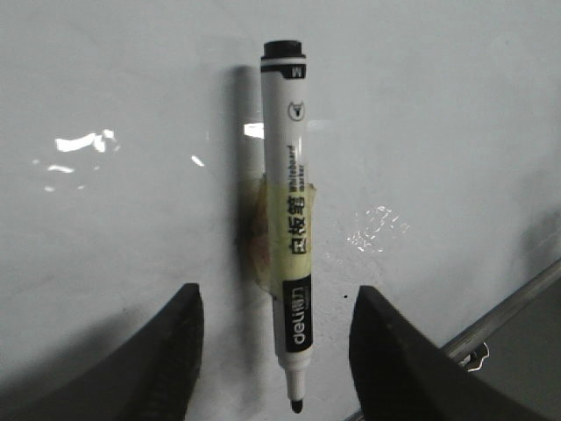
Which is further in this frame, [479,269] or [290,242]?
[479,269]

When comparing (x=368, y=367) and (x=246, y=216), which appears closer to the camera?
(x=368, y=367)

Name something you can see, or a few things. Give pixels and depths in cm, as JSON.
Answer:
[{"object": "marker", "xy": [290, 237], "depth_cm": 14.9}]

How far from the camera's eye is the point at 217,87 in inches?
5.80

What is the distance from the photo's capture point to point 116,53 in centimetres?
12.2

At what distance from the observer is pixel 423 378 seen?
74 mm

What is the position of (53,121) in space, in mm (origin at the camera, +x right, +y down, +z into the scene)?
(-59, -18, 113)

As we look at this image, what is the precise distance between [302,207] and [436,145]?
0.437ft

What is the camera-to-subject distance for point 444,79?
24.3cm

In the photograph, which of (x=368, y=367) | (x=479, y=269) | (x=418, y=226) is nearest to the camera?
(x=368, y=367)

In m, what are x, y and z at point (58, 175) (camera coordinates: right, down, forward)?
(-0.059, -0.004, 0.115)

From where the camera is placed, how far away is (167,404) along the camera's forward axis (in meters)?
0.08

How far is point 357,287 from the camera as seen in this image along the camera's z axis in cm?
21.6

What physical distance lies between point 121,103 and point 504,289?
34.3 cm

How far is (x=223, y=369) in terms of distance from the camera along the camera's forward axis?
0.16m

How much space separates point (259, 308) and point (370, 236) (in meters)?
0.07

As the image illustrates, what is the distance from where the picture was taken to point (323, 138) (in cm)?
18.4

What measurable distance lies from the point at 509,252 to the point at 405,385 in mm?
320
